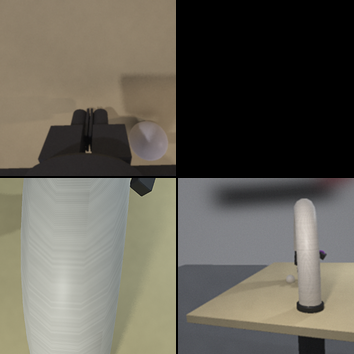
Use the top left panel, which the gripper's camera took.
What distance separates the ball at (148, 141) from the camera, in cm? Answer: 12.4 cm
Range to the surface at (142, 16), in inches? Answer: 3.7 in
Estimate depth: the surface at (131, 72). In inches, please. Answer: 4.7 in
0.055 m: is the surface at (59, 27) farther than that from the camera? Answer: Yep
